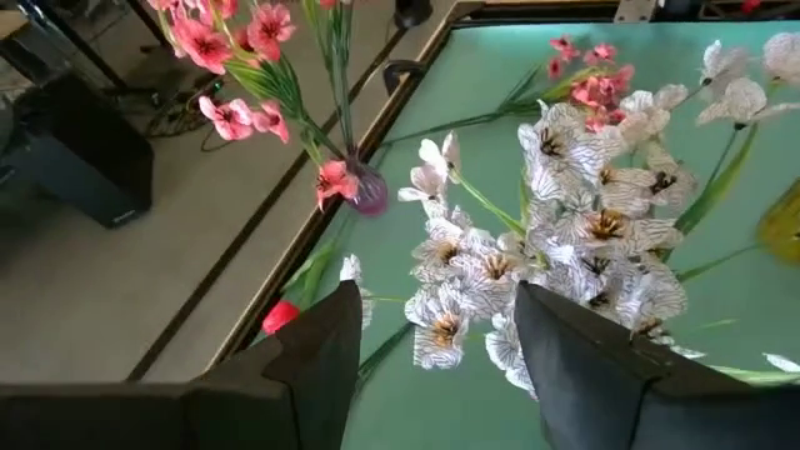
Operator: Left of the end effector or right of it, where's the yellow vase? Tell me briefly.
Robot: Right, no doubt.
Operator: How far must I push the gripper forward so the fingertips line up with the yellow vase? A rough figure will do. Tell me briefly.
Robot: Roughly 264 mm.
